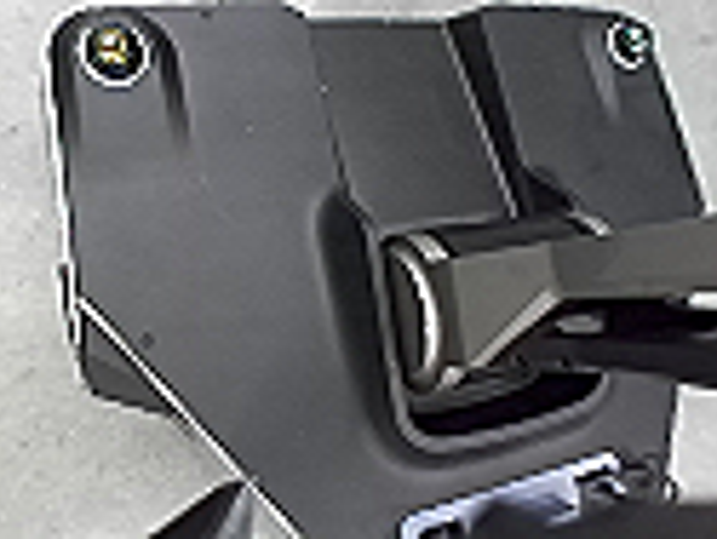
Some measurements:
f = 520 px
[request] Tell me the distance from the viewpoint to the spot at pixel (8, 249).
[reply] The camera sees the spot at pixel (8, 249) at a depth of 63.2 cm.
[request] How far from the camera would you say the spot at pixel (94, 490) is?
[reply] The spot at pixel (94, 490) appears at a camera distance of 64.8 cm.
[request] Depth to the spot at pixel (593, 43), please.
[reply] The range from the camera to the spot at pixel (593, 43) is 59.2 cm.
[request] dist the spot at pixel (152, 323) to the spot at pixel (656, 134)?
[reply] The distance from the spot at pixel (152, 323) to the spot at pixel (656, 134) is 56.2 cm.
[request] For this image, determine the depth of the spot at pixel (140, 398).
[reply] Measured from the camera, the spot at pixel (140, 398) is 43.8 cm away.
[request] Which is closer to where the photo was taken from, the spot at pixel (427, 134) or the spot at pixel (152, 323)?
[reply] Measured from the camera, the closer of the spot at pixel (427, 134) and the spot at pixel (152, 323) is the spot at pixel (152, 323).
